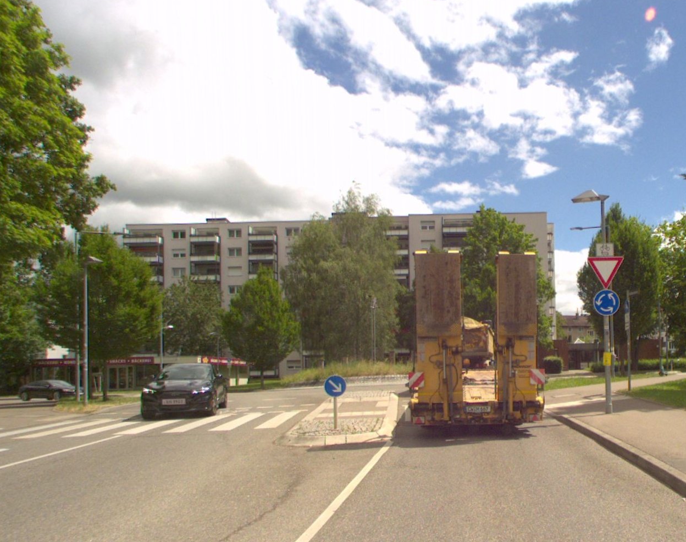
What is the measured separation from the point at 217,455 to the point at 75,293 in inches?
708

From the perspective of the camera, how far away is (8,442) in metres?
12.9

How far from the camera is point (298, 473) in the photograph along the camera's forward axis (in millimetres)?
7259

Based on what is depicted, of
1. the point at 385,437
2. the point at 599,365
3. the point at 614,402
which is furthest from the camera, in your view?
the point at 599,365

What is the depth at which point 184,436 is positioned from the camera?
12234 mm

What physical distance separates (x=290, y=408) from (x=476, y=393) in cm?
925

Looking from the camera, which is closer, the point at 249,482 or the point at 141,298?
the point at 249,482

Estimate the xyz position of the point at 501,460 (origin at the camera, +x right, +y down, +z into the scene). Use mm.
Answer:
(2300, 2721, 7271)

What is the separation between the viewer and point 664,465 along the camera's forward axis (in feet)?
17.9

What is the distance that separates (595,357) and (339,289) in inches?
1263

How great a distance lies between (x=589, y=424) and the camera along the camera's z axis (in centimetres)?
933

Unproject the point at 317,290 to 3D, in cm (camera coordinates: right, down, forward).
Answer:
(-203, 209, 5669)

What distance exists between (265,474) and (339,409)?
8.75 metres

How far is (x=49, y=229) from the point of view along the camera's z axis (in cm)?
1918

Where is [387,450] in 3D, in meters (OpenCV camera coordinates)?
(0.73, 2.90, 8.58)

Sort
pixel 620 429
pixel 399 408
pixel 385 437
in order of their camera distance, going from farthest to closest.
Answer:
1. pixel 399 408
2. pixel 385 437
3. pixel 620 429

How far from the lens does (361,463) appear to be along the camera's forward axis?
776 cm

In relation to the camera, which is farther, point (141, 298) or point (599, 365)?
point (599, 365)

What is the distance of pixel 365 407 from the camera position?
54.1 ft

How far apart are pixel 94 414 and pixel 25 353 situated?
45.2m

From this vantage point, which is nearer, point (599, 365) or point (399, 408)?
point (399, 408)

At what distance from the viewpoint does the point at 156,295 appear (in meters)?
27.5

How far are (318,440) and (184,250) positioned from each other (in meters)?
81.0
